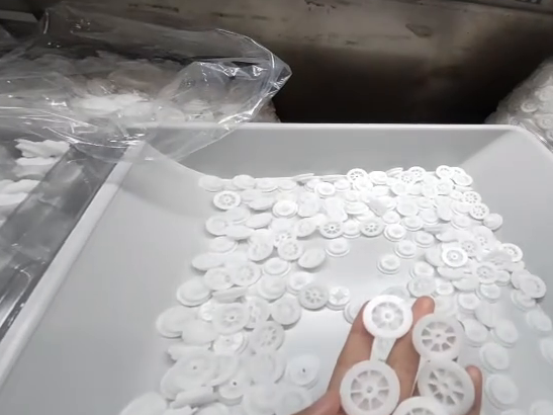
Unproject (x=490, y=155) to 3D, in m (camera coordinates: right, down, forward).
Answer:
(0.283, -0.085, 0.378)

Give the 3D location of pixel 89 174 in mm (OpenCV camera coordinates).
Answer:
(-152, -43, 350)

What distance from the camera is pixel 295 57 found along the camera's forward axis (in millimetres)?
441

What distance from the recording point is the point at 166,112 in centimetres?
39.6

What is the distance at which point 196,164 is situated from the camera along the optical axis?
421mm

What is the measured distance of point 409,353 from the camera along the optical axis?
0.595 feet

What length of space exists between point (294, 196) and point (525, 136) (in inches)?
12.30

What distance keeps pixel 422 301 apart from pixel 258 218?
0.780ft

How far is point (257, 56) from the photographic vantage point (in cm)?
29.7

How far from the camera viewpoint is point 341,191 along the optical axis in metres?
0.42

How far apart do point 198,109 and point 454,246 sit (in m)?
0.35

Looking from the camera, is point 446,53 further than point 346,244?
Yes

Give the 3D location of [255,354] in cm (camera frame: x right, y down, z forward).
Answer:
(-0.9, 14.6, 30.9)

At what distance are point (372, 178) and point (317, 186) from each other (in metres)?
0.07

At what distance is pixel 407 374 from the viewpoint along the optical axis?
7.03 inches

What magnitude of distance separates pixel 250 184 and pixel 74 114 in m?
0.18

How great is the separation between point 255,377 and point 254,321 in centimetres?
4.7

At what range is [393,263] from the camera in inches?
13.68

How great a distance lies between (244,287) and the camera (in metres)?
0.35
